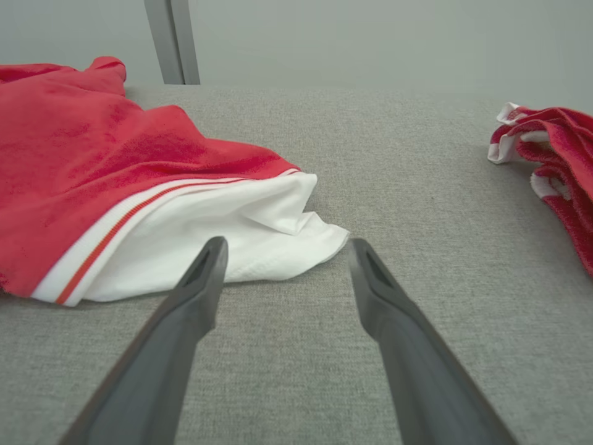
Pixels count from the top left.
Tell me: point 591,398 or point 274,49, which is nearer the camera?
Point 591,398.
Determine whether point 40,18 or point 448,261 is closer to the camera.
Point 448,261.
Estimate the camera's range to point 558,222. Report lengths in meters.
0.203 m.
